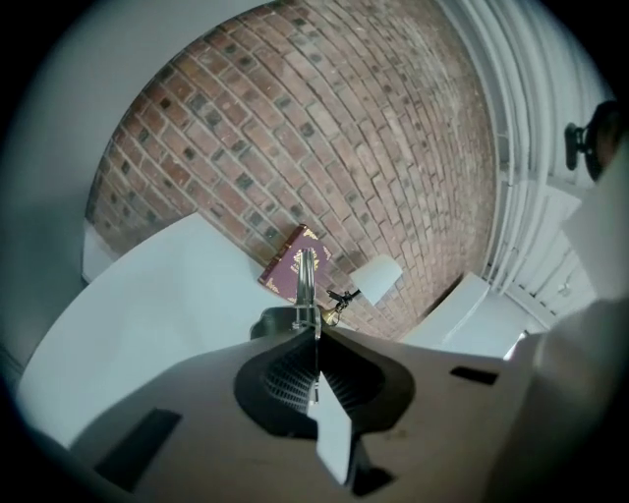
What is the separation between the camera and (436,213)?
0.658 metres

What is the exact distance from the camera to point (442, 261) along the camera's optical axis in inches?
35.45

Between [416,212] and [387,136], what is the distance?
37.1 cm

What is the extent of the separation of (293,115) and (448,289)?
184.1 cm

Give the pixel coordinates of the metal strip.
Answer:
[309,276]

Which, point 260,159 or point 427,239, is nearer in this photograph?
point 260,159

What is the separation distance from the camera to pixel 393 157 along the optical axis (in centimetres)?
46.2

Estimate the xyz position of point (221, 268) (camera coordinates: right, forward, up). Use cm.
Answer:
(-23.6, 33.3, -4.2)

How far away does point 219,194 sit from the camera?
1.232 ft

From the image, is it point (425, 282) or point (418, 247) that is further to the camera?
point (425, 282)

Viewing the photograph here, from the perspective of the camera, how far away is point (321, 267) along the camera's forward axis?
1.694 feet

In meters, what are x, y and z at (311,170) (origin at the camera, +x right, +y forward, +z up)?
(-0.015, 0.421, 0.250)

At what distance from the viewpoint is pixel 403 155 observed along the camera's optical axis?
46.6cm

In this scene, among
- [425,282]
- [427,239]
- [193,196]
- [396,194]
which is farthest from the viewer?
[425,282]

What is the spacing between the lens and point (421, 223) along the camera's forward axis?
0.655 metres

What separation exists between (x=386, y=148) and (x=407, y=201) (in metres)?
0.247

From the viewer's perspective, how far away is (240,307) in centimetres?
30.2

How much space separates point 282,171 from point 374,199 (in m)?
0.349
